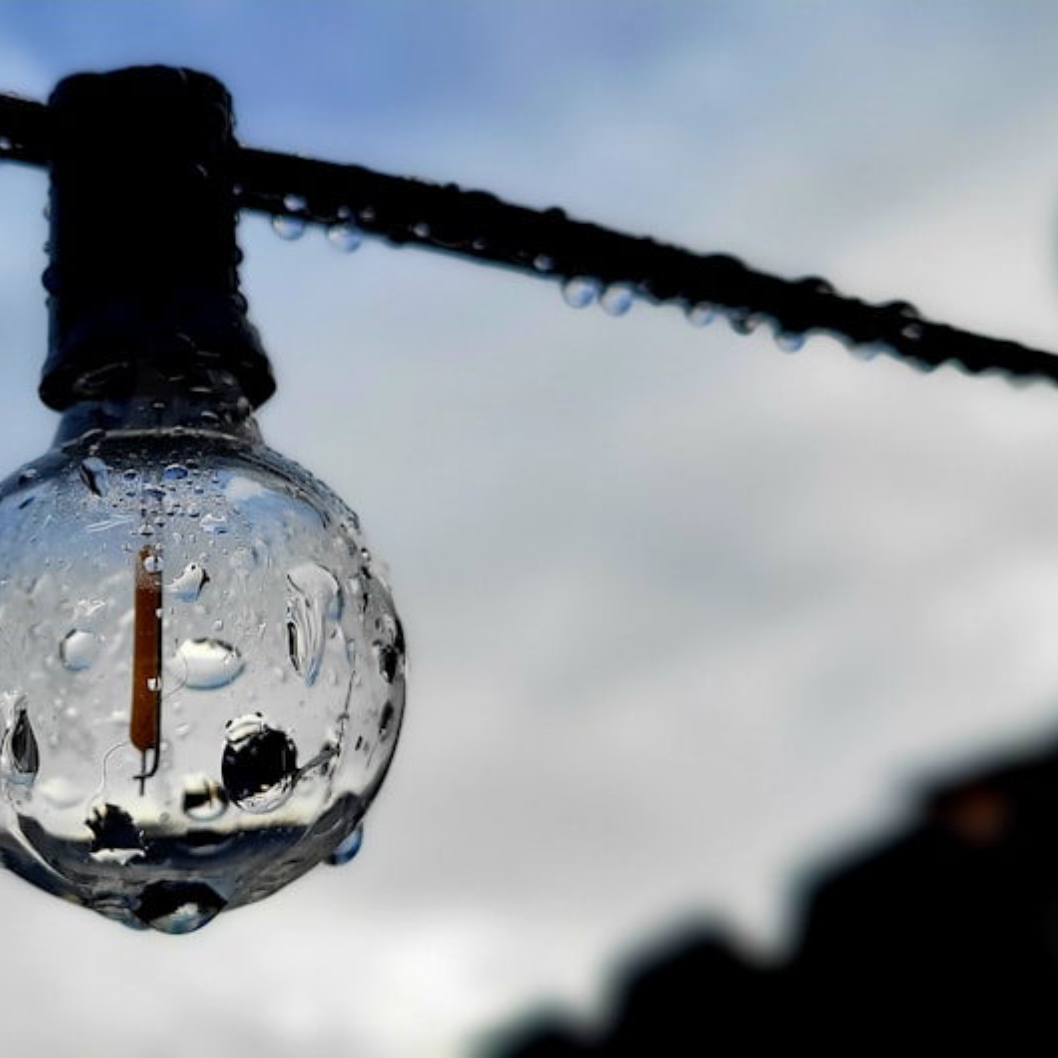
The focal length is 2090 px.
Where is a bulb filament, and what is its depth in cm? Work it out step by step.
Location: (146, 663)
Edges: (140, 793), (148, 545)
Size in the image = sqrt((148 - 140)**2 + (793 - 545)**2) = 248 px
Actual size ~ 2.0 cm
Distance = focal length * actual size / size in the image = 2090 * 2.0 / 248 = 16.9 cm
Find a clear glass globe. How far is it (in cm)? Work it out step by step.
Location: (158, 673)
Edges: (22, 470), (294, 877)
Size in the image = sqrt((294 - 22)**2 + (877 - 470)**2) = 490 px
Actual size ~ 4.0 cm
Distance = focal length * actual size / size in the image = 2090 * 4.0 / 490 = 17.1 cm
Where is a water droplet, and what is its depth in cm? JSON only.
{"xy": [310, 615], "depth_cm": 17.2}
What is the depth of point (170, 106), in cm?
17.4
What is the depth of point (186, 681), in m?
0.167
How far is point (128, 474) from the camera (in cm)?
17.4
